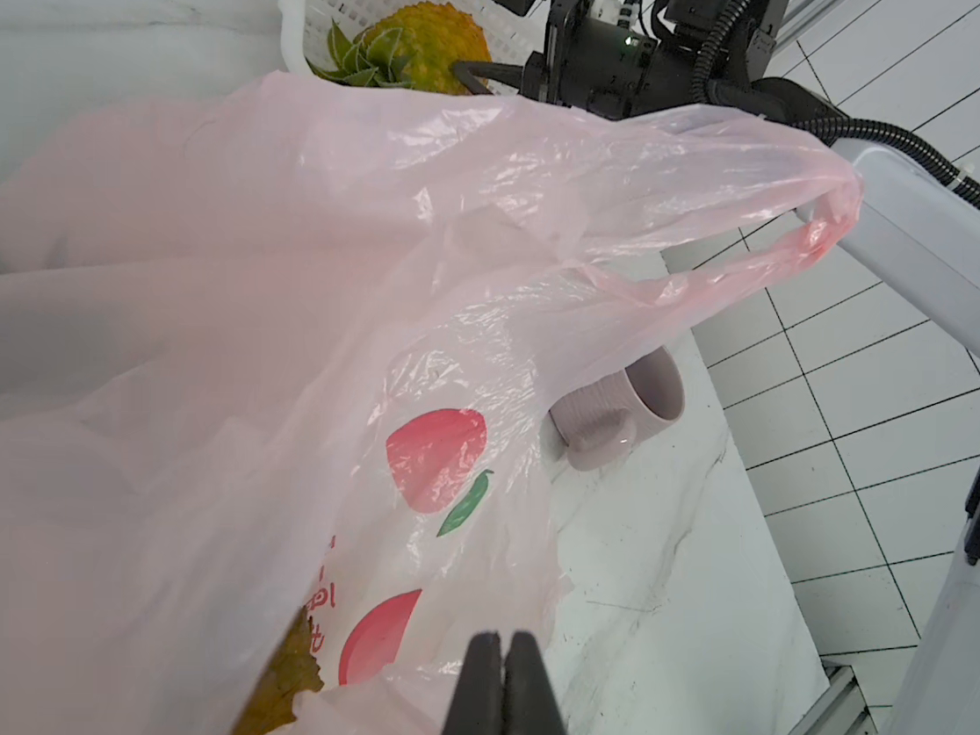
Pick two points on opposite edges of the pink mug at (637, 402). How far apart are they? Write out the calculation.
Real span ~ 12.0 cm
Edges: (565, 440), (681, 381)
Span in pixels = sqrt((681 - 565)**2 + (440 - 381)**2) = 130 px
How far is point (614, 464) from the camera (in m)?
0.58
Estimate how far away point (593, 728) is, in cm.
42.8
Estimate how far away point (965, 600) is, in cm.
33.5
